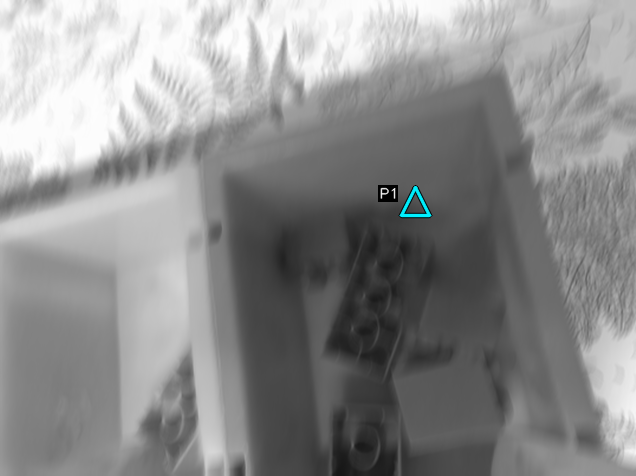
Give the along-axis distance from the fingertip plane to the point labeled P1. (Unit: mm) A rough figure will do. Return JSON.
{"value_mm": 160}

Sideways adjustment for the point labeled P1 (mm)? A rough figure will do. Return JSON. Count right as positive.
{"right_mm": 47}

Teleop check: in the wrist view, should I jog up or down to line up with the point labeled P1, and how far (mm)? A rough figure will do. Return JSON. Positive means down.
{"down_mm": -10}

